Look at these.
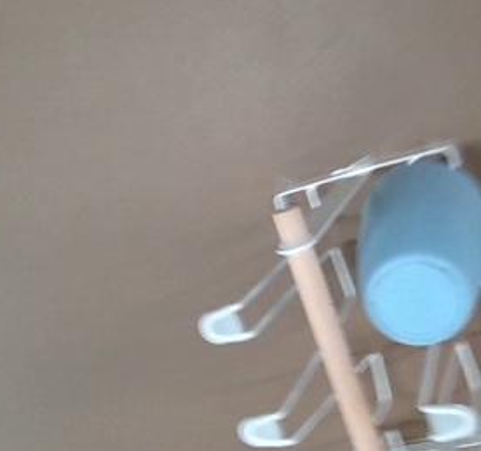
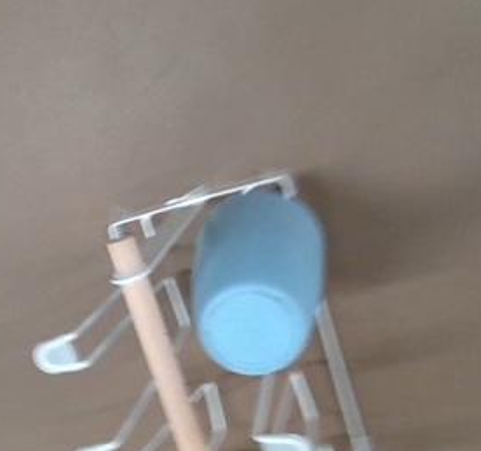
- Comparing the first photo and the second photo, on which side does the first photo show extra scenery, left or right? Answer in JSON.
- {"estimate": "left"}
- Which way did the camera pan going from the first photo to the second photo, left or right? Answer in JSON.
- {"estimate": "right"}
